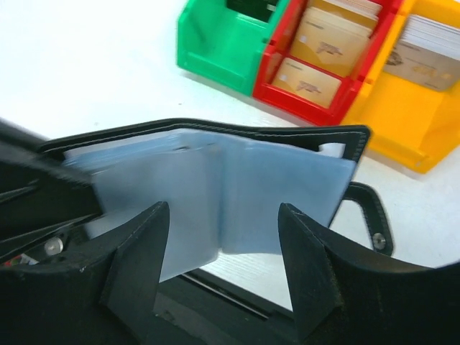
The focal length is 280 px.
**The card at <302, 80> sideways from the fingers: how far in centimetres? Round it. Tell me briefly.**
Roughly 11 cm to the right for the card at <302, 80>.

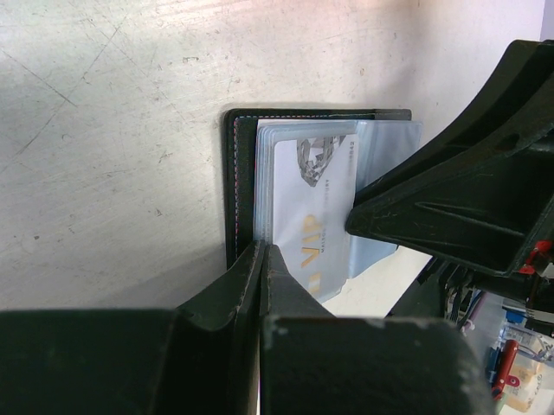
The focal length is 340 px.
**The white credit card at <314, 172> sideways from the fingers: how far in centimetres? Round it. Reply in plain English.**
Roughly 2 cm to the right for the white credit card at <314, 172>.

